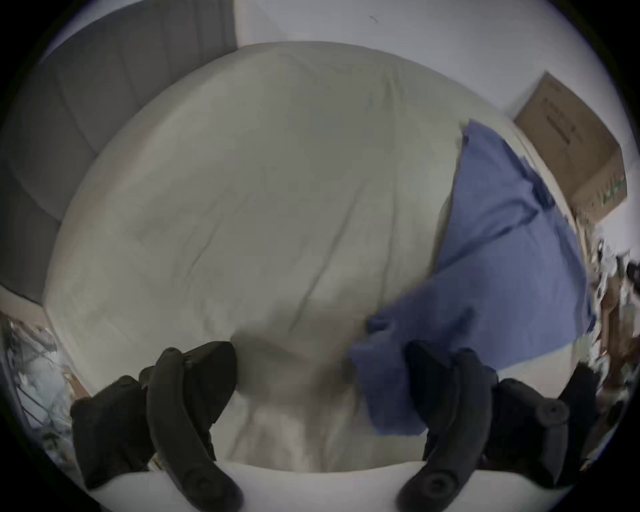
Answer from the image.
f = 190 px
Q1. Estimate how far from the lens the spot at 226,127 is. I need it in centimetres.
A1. 13.5 centimetres

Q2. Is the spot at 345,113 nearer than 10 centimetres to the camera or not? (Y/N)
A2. N

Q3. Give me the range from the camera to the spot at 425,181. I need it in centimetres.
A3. 12.9 centimetres

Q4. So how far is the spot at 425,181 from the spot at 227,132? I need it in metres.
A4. 0.176 metres

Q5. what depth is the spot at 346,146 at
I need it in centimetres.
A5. 13.1 centimetres

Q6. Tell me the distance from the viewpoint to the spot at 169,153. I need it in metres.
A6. 0.125 metres

